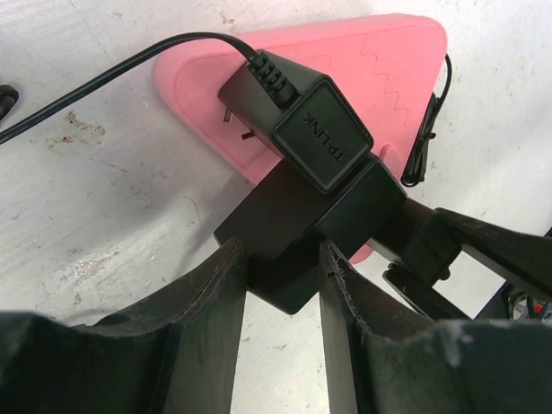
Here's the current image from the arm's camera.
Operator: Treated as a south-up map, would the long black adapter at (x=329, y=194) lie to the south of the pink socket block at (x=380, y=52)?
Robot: no
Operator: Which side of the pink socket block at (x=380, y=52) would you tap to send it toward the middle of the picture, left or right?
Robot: right
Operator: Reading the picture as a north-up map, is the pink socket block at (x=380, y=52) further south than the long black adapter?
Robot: no
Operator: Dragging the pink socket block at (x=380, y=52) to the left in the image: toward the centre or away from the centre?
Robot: toward the centre
